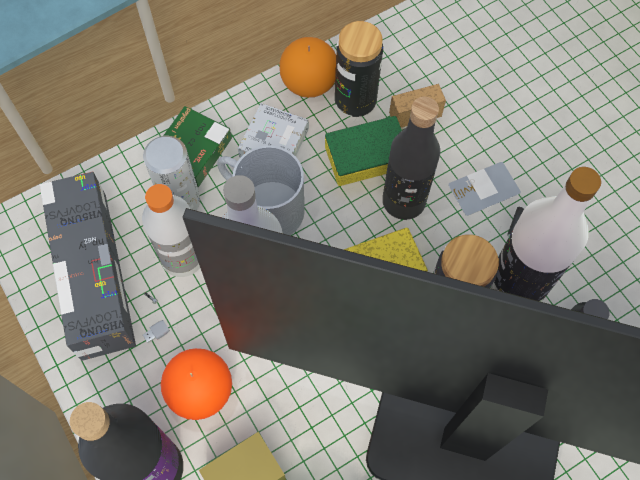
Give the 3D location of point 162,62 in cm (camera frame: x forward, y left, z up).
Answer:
(209.4, 40.1, 45.2)

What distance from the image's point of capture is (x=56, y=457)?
167.4cm

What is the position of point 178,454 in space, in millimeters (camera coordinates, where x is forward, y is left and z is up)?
(951, 164, -248)

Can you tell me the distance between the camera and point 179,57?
2316mm

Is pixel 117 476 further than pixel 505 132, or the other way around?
pixel 505 132

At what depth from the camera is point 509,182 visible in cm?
112.9

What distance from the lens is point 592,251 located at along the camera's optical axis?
109.1 centimetres

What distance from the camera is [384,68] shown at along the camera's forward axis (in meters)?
1.203

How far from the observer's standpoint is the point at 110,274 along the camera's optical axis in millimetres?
998

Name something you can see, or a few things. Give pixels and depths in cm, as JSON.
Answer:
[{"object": "box", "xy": [86, 267], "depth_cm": 100.1}, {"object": "monitor", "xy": [428, 354], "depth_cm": 74.5}]

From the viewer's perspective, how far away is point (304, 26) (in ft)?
7.744

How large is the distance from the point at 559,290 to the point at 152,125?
1440mm

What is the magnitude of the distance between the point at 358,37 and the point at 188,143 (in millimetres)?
270

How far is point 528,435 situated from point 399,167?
35.7cm

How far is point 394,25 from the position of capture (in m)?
1.233

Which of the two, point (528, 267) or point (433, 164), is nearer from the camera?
point (528, 267)

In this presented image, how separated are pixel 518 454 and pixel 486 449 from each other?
84 millimetres

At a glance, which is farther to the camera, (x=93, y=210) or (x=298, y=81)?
(x=298, y=81)
